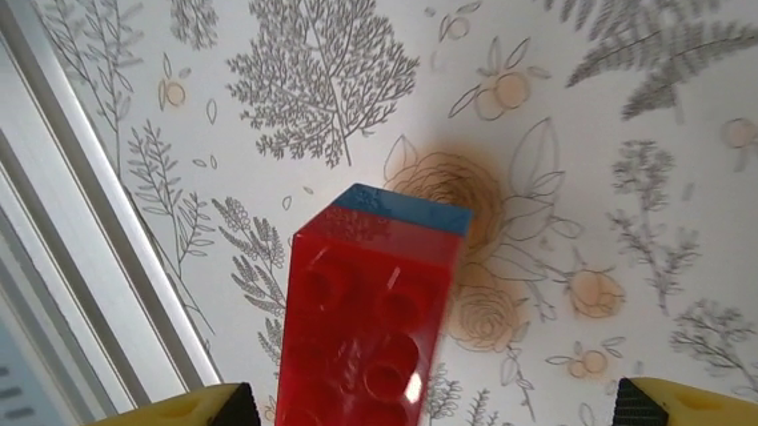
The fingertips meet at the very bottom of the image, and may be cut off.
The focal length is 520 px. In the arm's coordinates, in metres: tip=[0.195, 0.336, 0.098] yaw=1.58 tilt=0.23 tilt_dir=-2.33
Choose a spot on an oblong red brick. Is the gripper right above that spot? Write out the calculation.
Oblong red brick: pixel (367, 370)
Going straight down, the gripper lands at: (444, 373)
Error right in the image ~ -0.015 m
Error up in the image ~ 0.000 m
Image right, in the arm's axes = (cos(yaw), sin(yaw)) = (cos(1.58), sin(1.58)) = (-0.009, 1.000)
Image up, in the arm's axes = (-sin(yaw), cos(yaw)) = (-1.000, -0.009)
Move = error right * image right + error up * image up = -0.015 * (-0.009, 1.000) + 0.000 * (-1.000, -0.009) = (0.000, -0.015) m
Target = tip + move = (0.195, 0.336) + (0.000, -0.015) = (0.195, 0.321) m
Length of the move = sqrt(0.000**2 + (-0.015)**2) = 0.015 m
Lined up (within 0.02 m)? 0.015 < 0.02, so yes
